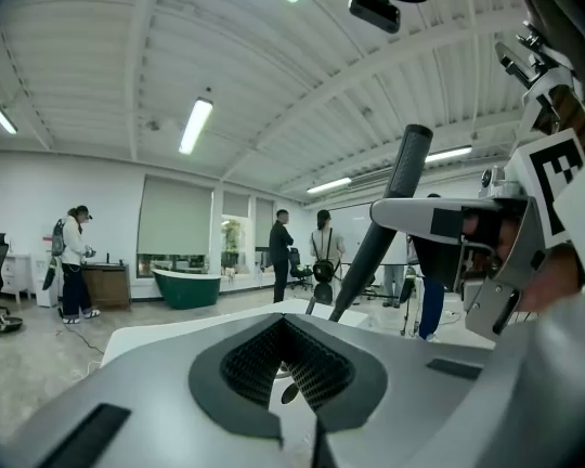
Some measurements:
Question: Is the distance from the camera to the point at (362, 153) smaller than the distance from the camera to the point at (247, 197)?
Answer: Yes

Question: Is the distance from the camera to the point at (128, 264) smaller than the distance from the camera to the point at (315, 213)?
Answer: Yes

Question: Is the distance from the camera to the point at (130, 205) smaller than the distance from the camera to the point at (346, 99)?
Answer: No

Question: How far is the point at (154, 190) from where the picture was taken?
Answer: ~2.74 m

